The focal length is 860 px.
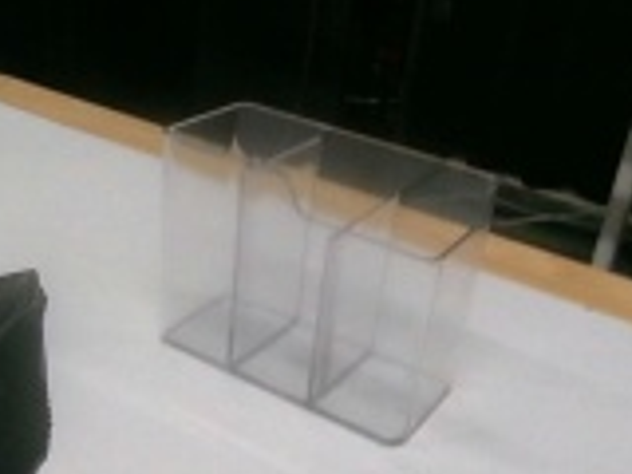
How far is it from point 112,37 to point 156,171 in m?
1.068

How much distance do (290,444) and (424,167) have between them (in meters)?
0.125

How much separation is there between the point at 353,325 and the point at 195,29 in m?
1.209

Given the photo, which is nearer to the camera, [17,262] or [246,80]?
[17,262]

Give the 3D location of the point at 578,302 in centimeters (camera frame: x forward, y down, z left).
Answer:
(52.1, 4.0, -15.8)

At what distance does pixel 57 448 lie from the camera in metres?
0.320

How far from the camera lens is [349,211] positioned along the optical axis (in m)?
0.373

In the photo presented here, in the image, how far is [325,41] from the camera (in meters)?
1.620

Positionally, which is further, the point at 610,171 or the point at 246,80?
the point at 610,171

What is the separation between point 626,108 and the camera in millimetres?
2014

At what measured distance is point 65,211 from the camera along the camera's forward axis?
506 millimetres

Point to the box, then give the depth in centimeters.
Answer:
(325,266), 32.4 centimeters

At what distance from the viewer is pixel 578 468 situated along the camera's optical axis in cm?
34.6

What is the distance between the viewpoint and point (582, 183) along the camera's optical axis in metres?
2.131

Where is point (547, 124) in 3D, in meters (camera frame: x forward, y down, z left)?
(2.127, -0.272, -0.561)

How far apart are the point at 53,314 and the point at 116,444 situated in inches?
3.99

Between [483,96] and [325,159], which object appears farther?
[483,96]

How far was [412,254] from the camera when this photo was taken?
0.309 metres
